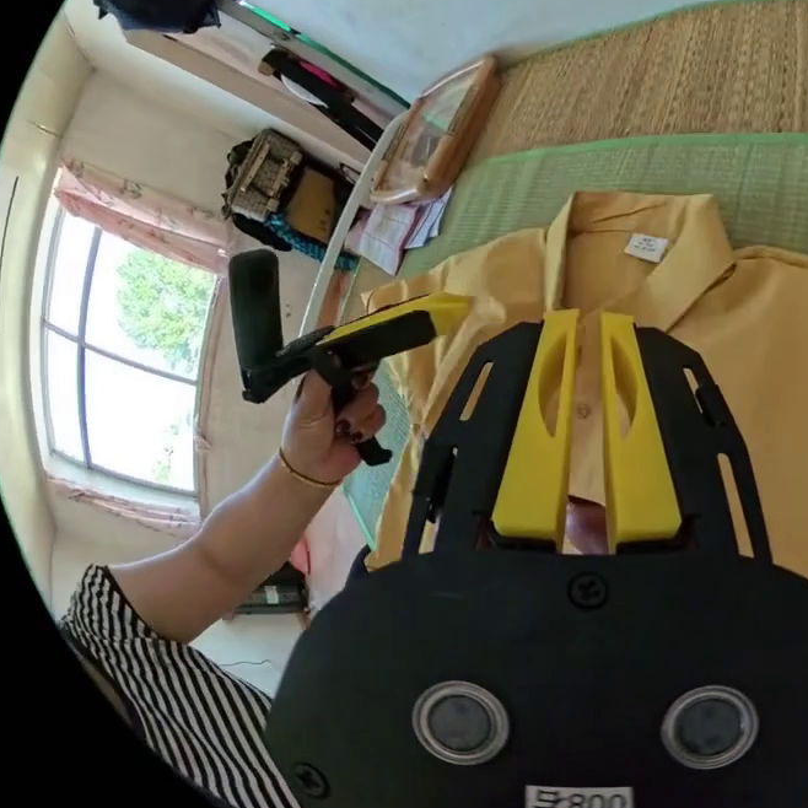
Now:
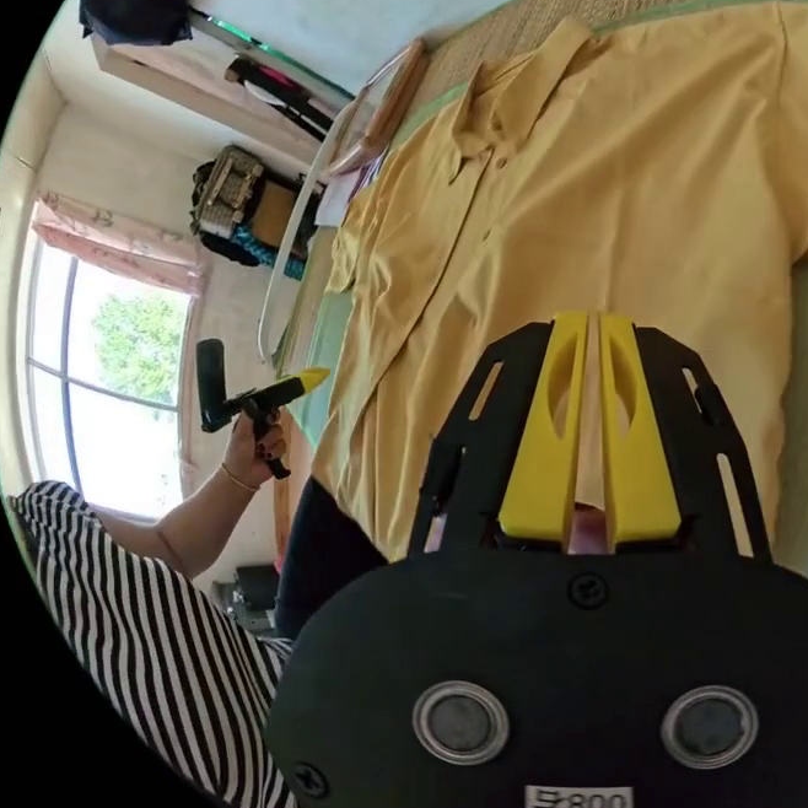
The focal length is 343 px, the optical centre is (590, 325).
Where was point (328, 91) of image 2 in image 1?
[377, 93]
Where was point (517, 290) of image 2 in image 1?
hidden
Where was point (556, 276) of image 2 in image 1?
hidden
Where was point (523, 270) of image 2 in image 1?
hidden
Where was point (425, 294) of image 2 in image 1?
hidden
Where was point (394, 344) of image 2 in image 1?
hidden
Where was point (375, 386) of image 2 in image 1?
hidden
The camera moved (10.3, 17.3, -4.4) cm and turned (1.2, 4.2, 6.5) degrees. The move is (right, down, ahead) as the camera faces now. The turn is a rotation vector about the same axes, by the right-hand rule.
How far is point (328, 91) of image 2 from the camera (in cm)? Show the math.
Same point in image 1: (377, 93)
Lens distortion: too large to triangulate
Depth ~ 74.2 cm
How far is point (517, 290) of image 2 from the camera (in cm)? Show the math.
Same point in image 1: hidden, so can't triangulate
Depth ~ 27.1 cm
